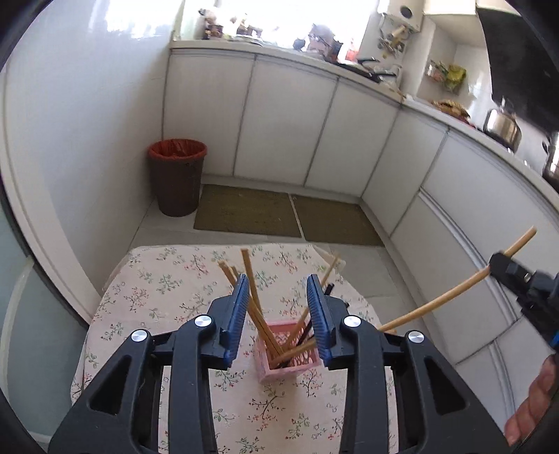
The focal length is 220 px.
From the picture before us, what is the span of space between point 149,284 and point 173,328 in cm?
11.1

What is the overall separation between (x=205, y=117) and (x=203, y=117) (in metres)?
0.013

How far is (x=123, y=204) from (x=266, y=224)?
25.44 inches

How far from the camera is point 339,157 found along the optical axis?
3.689 ft

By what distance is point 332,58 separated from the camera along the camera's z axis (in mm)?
1123

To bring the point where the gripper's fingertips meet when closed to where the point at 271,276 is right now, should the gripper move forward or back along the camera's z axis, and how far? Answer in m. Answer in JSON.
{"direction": "forward", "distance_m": 0.332}

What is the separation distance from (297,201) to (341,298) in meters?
0.842

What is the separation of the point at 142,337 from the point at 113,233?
733mm

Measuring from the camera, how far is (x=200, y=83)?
30.27 inches

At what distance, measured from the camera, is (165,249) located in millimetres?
444

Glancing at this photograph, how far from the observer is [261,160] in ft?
3.568

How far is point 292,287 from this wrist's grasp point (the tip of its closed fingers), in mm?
340

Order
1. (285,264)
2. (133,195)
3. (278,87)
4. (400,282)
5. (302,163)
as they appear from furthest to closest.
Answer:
(302,163) > (400,282) > (278,87) > (133,195) > (285,264)

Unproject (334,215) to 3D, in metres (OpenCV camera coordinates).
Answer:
(0.317, -0.073, 1.228)

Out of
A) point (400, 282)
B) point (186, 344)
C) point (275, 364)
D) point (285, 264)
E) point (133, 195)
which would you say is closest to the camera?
point (186, 344)

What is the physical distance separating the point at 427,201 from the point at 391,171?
323mm

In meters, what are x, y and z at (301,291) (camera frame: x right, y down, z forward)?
(0.048, 0.137, 0.457)

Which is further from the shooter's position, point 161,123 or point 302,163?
point 302,163

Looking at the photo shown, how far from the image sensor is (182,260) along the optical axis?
0.434 metres

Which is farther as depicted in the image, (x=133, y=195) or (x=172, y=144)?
(x=172, y=144)

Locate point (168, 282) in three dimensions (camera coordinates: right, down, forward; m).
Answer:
(-0.226, 0.110, 0.387)

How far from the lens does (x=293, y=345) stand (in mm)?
287

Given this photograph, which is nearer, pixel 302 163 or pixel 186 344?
pixel 186 344

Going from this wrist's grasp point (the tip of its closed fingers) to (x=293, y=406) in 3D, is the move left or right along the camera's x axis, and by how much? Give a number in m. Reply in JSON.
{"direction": "right", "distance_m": 0.023}

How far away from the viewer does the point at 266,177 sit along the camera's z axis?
3.828 feet

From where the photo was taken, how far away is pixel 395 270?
99.3cm

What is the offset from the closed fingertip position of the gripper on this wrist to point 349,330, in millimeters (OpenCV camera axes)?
(27, 4, -58)
